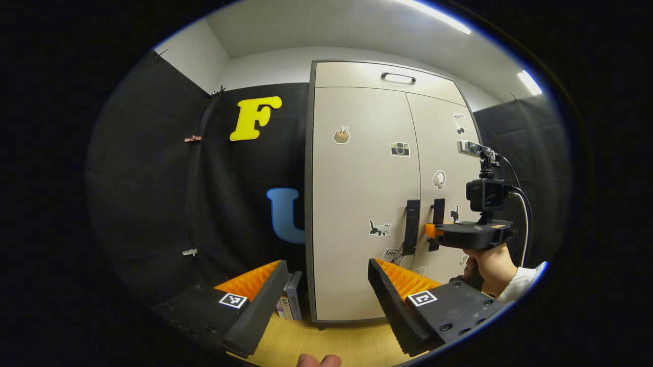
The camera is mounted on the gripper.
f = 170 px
less depth (the point at (413, 288) vs the point at (447, 107)) = The point at (413, 288)
the point at (335, 197) camera depth = 0.343 m
Euclidean distance the point at (281, 304) to the closed shoe cabinet seen at (356, 204) = 0.552 m
camera range to the point at (313, 238) = 0.343 m
